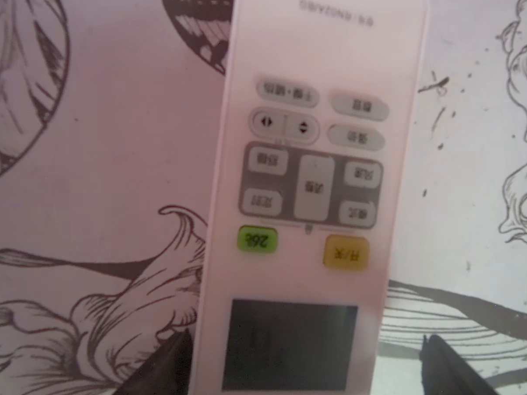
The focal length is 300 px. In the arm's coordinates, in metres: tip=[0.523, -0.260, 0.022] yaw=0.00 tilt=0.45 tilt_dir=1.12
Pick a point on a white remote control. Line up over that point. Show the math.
White remote control: pixel (311, 181)
Where the gripper would land: (302, 354)
Error right in the picture ~ 0.001 m
Error up in the picture ~ 0.052 m
Picture right, in the arm's axes = (cos(yaw), sin(yaw)) = (cos(0.00), sin(0.00)) = (1.000, 0.000)
Picture up, in the arm's axes = (-sin(yaw), cos(yaw)) = (0.000, 1.000)
Move = error right * picture right + error up * picture up = 0.001 * (1.000, 0.000) + 0.052 * (0.000, 1.000) = (0.001, 0.052) m
Target = tip + move = (0.523, -0.260) + (0.001, 0.052) = (0.524, -0.208) m
Length of the move = sqrt(0.001**2 + 0.052**2) = 0.052 m
Already lined up (within 0.02 m)? 0.052 >= 0.02, so no
